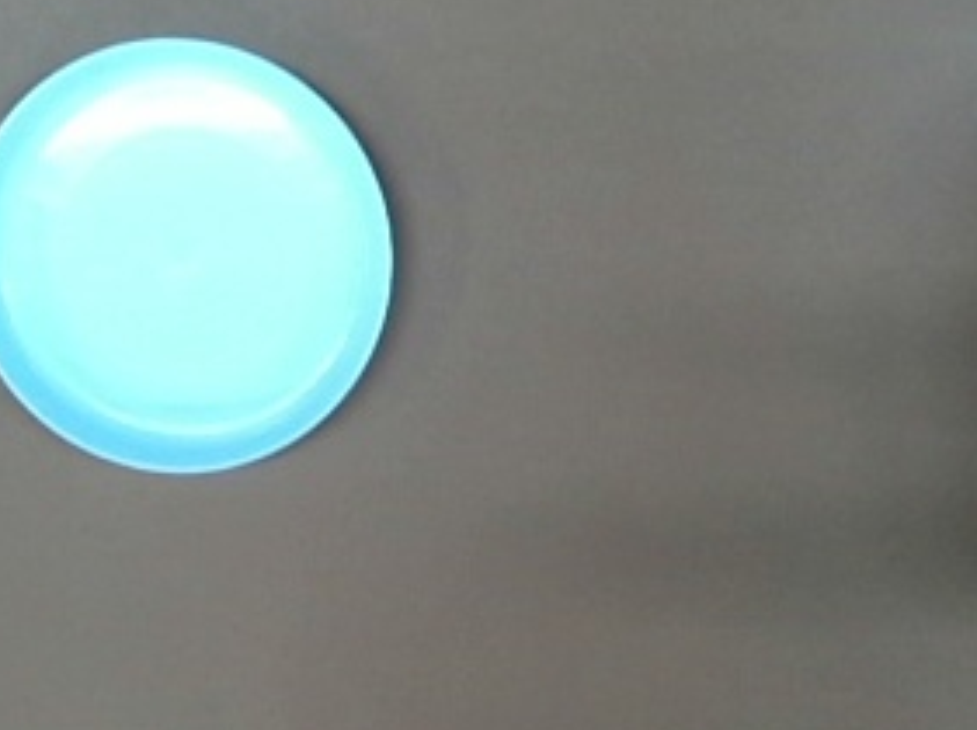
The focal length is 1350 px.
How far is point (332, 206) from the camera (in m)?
0.583
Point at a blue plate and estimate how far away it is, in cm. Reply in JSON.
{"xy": [175, 252], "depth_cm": 59.0}
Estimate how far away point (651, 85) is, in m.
0.582
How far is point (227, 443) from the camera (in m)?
0.598
